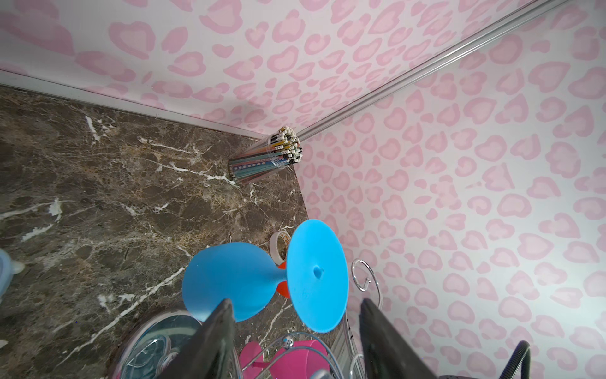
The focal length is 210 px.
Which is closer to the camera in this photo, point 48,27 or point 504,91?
point 48,27

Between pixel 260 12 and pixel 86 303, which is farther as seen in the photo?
pixel 260 12

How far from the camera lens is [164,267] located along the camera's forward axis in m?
0.371

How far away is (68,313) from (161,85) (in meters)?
0.365

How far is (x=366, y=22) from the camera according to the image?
442 mm

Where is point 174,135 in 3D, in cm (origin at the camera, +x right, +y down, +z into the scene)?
(-26.1, -11.0, 46.0)

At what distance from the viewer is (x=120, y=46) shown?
31.5 cm

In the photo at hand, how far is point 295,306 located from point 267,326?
0.458 meters

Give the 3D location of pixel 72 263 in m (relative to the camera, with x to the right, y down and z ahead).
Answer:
(-0.294, 0.092, 0.280)

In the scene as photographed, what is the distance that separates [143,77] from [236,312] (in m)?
0.410

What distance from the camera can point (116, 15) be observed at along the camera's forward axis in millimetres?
277

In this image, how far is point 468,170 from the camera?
0.666 m

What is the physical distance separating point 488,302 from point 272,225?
714mm

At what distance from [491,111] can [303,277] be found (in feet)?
2.619

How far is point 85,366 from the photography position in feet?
0.865

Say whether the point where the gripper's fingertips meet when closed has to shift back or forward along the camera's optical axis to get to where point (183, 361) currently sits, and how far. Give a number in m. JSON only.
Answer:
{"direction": "back", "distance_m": 0.032}

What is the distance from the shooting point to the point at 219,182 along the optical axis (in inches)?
20.68

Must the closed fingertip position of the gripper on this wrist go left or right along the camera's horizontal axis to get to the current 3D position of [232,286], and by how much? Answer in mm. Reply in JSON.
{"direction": "left", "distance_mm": 56}

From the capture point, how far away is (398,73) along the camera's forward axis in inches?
27.24

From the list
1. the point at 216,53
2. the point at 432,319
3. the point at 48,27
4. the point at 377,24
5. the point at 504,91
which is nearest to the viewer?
the point at 48,27

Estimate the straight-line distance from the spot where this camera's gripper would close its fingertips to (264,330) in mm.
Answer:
498

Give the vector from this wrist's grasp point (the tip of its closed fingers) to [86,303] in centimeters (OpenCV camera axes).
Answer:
(-27.5, 9.1, 18.6)

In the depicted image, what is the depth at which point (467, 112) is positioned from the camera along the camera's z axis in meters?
0.654

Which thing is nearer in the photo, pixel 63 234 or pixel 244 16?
pixel 63 234

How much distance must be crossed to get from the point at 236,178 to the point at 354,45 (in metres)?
0.415

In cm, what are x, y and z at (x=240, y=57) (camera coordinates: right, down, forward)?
(-10.5, -24.1, 41.5)

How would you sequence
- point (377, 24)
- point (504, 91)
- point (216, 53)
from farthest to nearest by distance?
point (504, 91), point (377, 24), point (216, 53)
